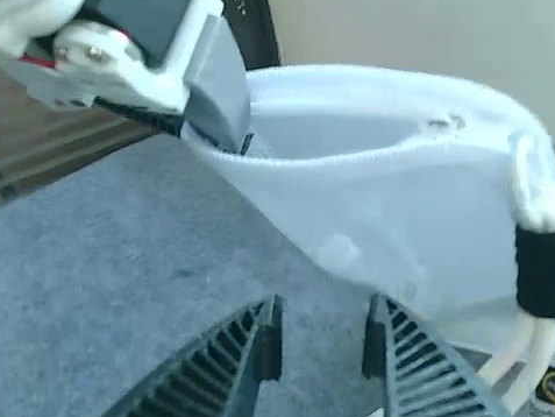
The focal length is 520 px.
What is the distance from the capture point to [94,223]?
53.3 centimetres

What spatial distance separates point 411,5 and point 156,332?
41.6 cm

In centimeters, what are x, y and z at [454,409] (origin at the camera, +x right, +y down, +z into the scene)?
(3.0, 3.4, 8.6)

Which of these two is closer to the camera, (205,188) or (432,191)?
(432,191)

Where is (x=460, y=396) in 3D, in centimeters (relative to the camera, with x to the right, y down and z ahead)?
(3.2, 3.3, 9.0)

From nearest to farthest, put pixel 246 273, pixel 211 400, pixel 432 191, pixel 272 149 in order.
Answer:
pixel 211 400 < pixel 432 191 < pixel 272 149 < pixel 246 273

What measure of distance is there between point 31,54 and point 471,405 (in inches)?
4.99

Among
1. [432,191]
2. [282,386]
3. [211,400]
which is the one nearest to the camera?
[211,400]

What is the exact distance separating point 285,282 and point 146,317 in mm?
107

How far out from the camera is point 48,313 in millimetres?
427

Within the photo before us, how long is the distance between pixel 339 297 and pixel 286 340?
5.1cm

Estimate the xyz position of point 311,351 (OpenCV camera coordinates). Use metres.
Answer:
(0.022, 0.092, 0.338)

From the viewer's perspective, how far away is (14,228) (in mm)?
553

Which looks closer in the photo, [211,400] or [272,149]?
[211,400]

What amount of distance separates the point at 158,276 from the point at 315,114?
0.293 metres

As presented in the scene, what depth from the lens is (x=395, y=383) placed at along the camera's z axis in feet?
0.307

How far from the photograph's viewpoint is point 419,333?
107mm

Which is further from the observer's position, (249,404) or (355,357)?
(355,357)

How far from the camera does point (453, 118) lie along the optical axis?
6.00 inches

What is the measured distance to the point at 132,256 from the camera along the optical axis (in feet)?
1.549

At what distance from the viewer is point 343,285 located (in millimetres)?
383

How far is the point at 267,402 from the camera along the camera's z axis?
12.31 inches
